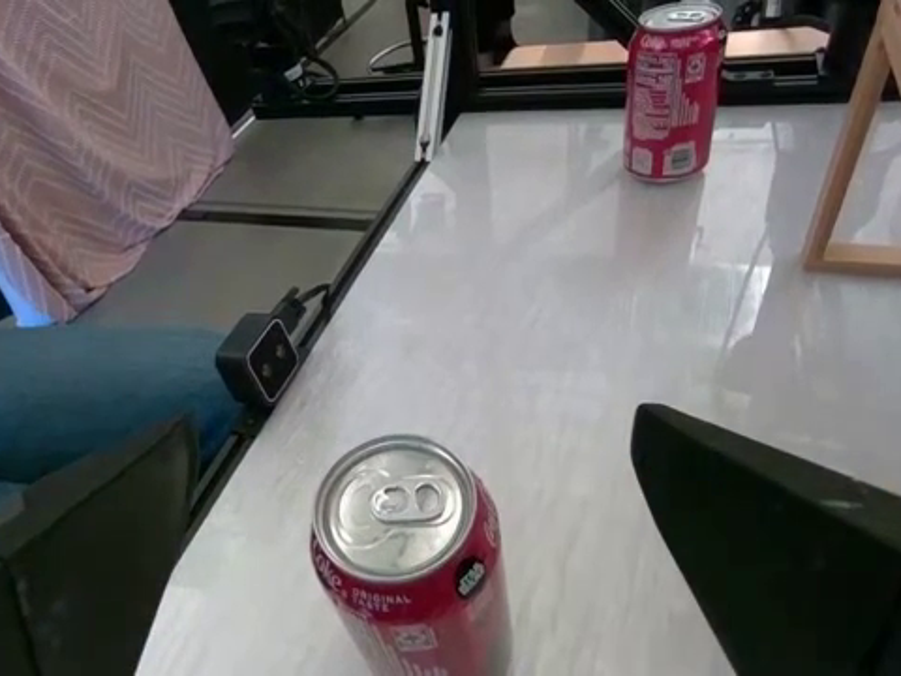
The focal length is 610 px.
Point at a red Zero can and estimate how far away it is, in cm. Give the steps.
Location: (406, 524)
Endpoints: (312, 555), (500, 555)
Span in pixels = 500 − 312 = 188 px
Physical span ≈ 6.1 cm
Distance = focal length × physical span ÷ span in pixels = 610 × 6.1 ÷ 188 = 19.8 cm
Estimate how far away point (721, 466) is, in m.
0.086
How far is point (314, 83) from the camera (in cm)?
77.6
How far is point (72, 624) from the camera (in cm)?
6.7
